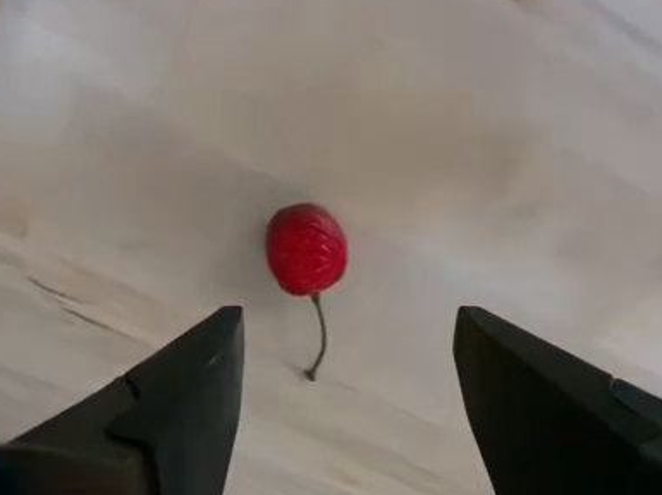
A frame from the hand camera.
Looking at the image, how far left or right of the fingertips is the small dark berry-shaped toy, in cm?
=> left 1.1 cm
Could you estimate how far the thin stem is from the fingertips of the gripper, in cm?
=> 6.5 cm
wrist camera vertical offset from the gripper's centerline to the small dark berry-shaped toy
Answer in cm.
=> up 0.6 cm
What's the forward offset of the small dark berry-shaped toy from the fingertips along the tool axis, in cm?
=> 3.4 cm
